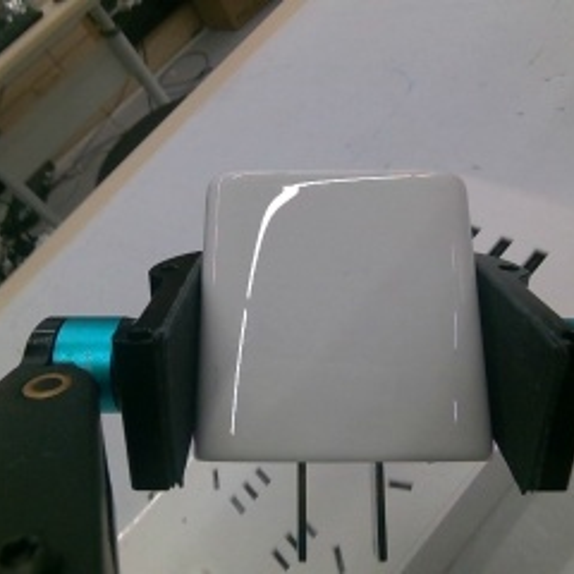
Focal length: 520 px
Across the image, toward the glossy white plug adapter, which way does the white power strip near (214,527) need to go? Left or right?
right
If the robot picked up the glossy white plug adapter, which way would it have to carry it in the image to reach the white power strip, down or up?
down
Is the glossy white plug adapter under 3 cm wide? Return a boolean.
false
